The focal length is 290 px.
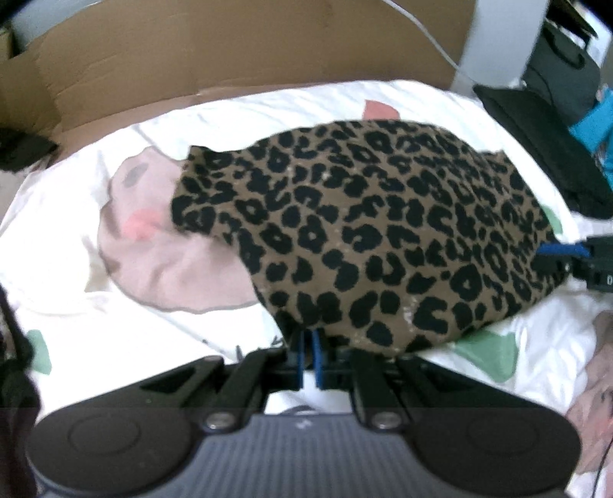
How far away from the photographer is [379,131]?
0.229 meters

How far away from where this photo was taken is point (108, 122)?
34.2 centimetres

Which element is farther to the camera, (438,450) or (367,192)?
(367,192)

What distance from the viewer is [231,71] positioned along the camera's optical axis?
36.1 cm

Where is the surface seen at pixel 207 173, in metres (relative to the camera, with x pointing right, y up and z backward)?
(-0.087, 0.085, -0.231)

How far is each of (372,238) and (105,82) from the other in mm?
526

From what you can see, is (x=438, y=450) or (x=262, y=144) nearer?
(x=438, y=450)

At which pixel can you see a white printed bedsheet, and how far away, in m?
(115, 326), 0.173 m

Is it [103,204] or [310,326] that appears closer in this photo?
[310,326]

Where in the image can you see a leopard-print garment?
(383, 230)

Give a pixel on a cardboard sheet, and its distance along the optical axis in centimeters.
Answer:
[230,58], 34.1 centimeters

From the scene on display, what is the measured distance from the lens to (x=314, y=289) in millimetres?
169

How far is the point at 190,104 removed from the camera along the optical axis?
35.3cm

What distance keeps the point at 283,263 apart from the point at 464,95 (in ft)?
1.599

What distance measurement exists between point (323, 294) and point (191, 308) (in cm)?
9.2

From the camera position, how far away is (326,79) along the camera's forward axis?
383 mm

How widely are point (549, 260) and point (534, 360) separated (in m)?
0.088

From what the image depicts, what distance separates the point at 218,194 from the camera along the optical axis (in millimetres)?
217

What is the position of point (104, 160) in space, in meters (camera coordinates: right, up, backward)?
(-0.235, 0.128, -0.254)

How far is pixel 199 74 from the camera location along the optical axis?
357mm
